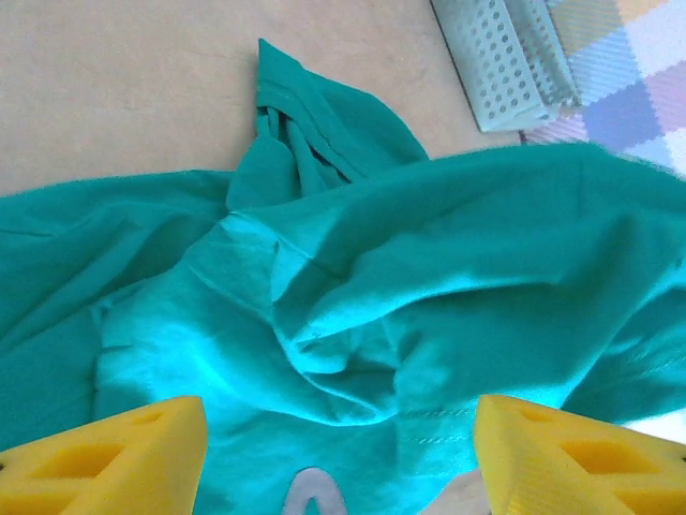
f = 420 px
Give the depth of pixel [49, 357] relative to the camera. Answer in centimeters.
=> 16.6cm
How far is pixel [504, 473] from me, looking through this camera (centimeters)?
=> 7.9cm
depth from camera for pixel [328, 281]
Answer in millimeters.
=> 168mm
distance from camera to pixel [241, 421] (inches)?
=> 8.0in
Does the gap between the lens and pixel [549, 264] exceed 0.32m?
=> no
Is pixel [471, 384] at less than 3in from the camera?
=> no
